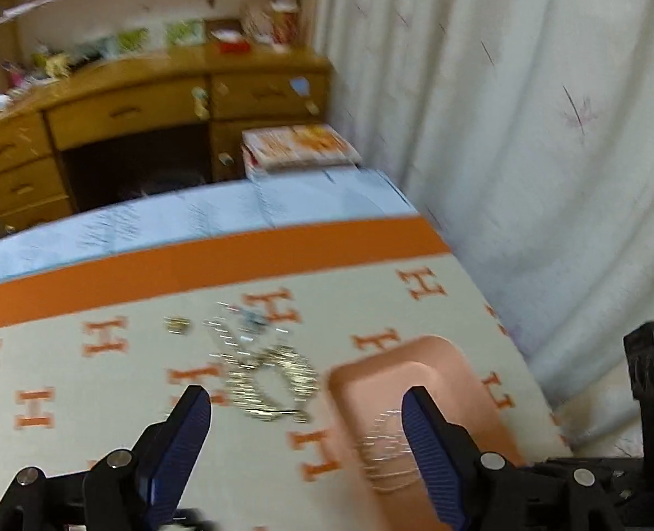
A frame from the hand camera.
- How far from the camera would you say point (53,195) is?
- Roughly 82.3 centimetres
- With point (480,173) as zero, what's the depth of point (29,213)?
- Roughly 28.9 centimetres
- Please identify which of point (122,471) and point (395,351) is nearest the camera.
- Point (122,471)
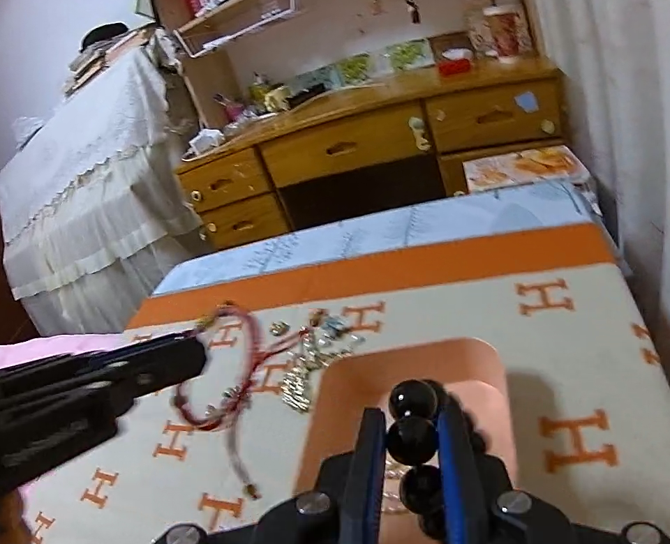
- How far from the camera would you say point (560,376) is?
- Roughly 26.5 centimetres
- With point (107,91) as zero, what's the depth of point (45,280)?
- Roughly 39.7 centimetres
- Please identify which of point (513,346) and point (435,122) is nearest the camera.
- Point (513,346)
